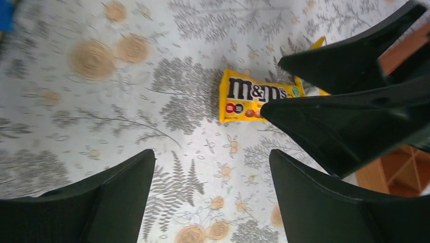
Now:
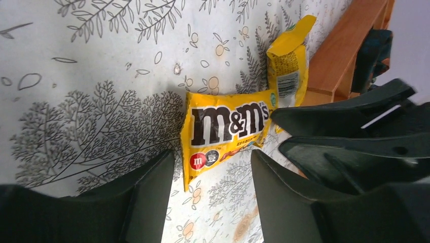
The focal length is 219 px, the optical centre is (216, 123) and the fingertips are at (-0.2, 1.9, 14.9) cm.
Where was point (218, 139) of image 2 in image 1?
[243, 97]
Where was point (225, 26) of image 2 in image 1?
[255, 42]
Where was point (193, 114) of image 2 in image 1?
[229, 81]
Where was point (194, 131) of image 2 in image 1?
[229, 90]
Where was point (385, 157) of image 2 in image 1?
[366, 111]
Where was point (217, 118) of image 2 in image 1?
[243, 84]
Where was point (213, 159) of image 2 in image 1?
[240, 110]
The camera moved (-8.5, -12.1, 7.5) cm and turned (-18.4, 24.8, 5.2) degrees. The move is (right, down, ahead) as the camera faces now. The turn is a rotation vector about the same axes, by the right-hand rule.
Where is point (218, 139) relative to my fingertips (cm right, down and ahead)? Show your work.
In image 1: (243, 97)
Lens distortion: small
With the camera's turn undone = (243, 97) rotated by (18.4, -24.8, -5.2) degrees = (136, 18)
Disparity in y = 18 - 139 = -121 px
Pixels from centre = 18 - 123 = -105 px
Depth = (focal length * move down - pixels from centre * move ahead) / disparity = (219 * (-12.1) - (-105) * 7.5) / (-121) = (-2649.9 - (-787.5)) / (-121) = -1862.4 / (-121) = 15.4 cm
Right of the camera = (x - centre x) * depth / focal length = (218 - 216) * 15.4 / 219 = 0.1 cm
Down from the camera = (y - centre y) * depth / focal length = (139 - 123) * 15.4 / 219 = 1.1 cm
From the fingertips = (right, down, depth) - fingertips = (0.1, 1.1, 15.4) - (-0.2, 1.9, 14.9) = (0.3, -0.8, 0.5) cm
Between the fingers? maybe
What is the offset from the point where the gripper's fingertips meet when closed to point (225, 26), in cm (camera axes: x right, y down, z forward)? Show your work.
In image 1: (255, 42)
Lens distortion: small
With the camera's turn undone = (255, 42) rotated by (18.4, -24.8, -5.2) degrees = (142, -57)
Disparity in x = 142 - 225 = -83 px
Pixels from centre = 142 - 216 = -74 px
Depth = (focal length * move right - pixels from centre * move ahead) / disparity = (219 * (-8.5) - (-74) * 7.5) / (-83) = (-1861.5 - (-555)) / (-83) = -1306.5 / (-83) = 15.7 cm
Right of the camera = (x - centre x) * depth / focal length = (225 - 216) * 15.7 / 219 = 0.6 cm
Down from the camera = (y - centre y) * depth / focal length = (26 - 123) * 15.7 / 219 = -7.0 cm
From the fingertips = (right, down, depth) - fingertips = (0.6, -7.0, 15.7) - (-0.2, 1.9, 14.9) = (0.8, -8.9, 0.8) cm
Between the fingers? no
